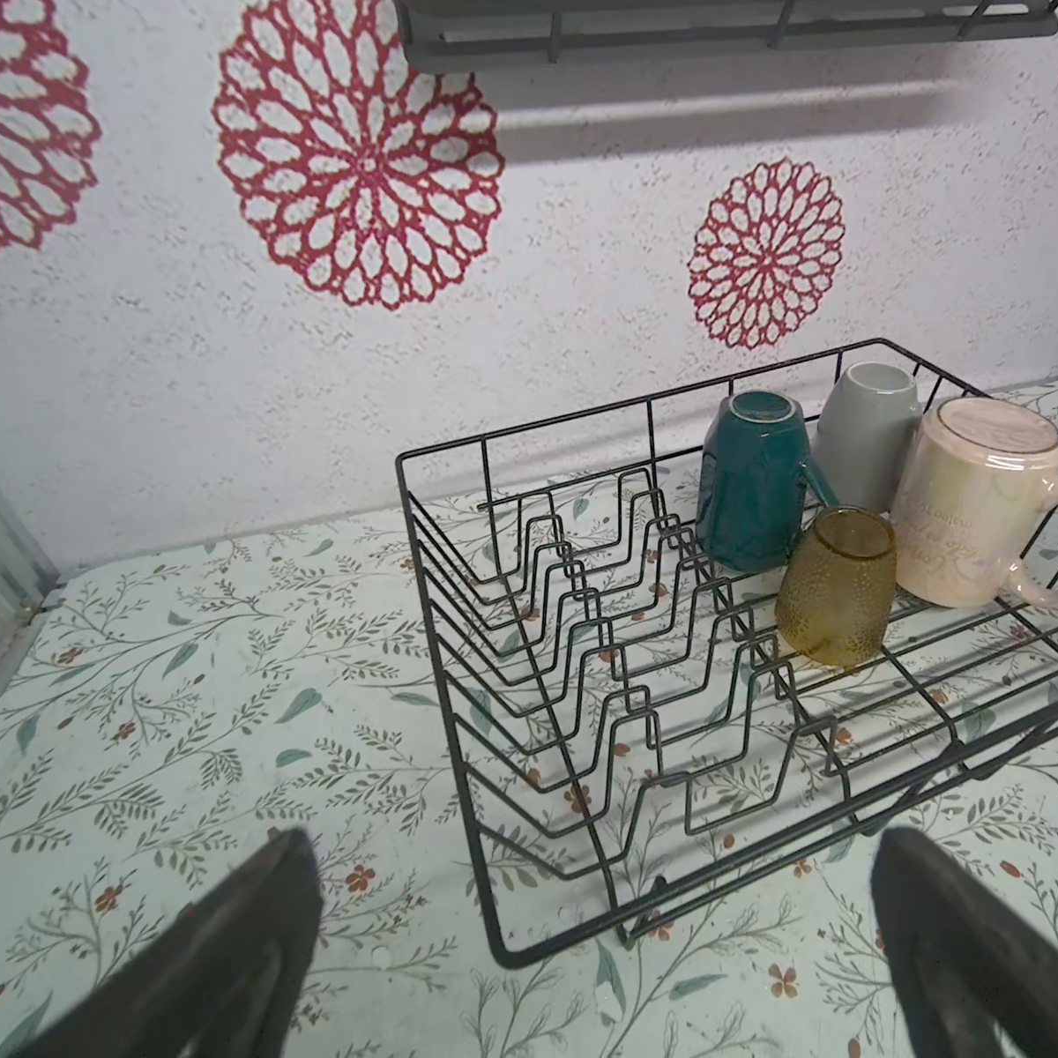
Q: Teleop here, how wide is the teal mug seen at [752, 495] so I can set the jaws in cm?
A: ~9.2 centimetres
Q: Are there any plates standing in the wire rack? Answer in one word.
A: No
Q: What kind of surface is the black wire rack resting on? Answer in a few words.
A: A pale surface with a leaf and flower pattern
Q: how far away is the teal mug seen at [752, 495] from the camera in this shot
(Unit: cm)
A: ~42.0 centimetres
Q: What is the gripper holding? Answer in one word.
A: Nothing
